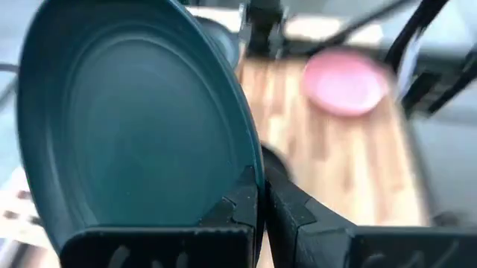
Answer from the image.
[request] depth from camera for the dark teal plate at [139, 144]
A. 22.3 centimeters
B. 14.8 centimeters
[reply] B.
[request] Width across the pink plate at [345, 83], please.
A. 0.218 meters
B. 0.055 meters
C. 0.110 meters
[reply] A.
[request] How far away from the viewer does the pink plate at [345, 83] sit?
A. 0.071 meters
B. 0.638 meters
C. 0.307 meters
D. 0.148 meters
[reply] B.
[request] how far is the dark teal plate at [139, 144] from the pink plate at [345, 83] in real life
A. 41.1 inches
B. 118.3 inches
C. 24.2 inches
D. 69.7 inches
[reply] C.
